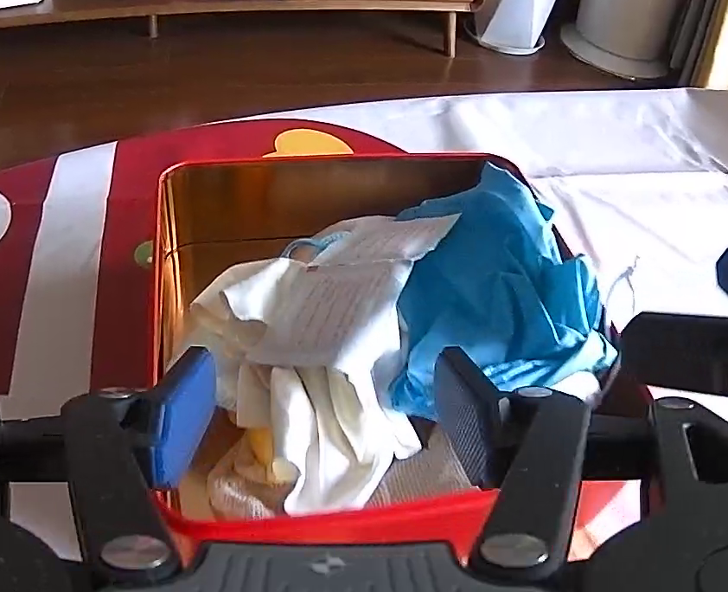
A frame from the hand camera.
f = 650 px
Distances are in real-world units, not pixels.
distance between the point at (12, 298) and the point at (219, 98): 1.15 meters.
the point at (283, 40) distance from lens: 1.55 meters.
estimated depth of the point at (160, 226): 0.27 meters.
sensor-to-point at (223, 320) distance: 0.24 meters.
